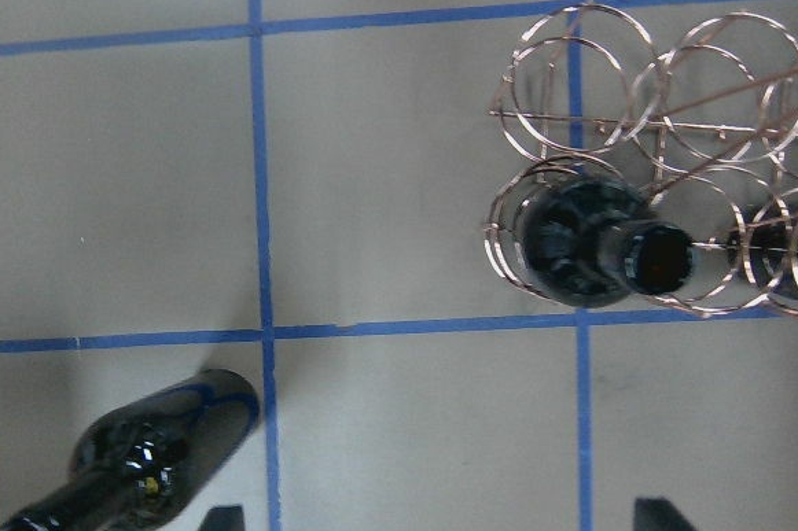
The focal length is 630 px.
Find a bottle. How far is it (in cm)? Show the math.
Location: (144, 458)
Edge pixels: (81, 436), (173, 518)
Span in the image = √((173 - 81)² + (518 - 436)²) = 123 px
Real span ≈ 6.9 cm
Distance = focal length · real span / span in the image = 630 · 6.9 / 123 = 35.3 cm
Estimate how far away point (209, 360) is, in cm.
50.4
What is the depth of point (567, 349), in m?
0.487
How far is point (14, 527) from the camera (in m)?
0.263
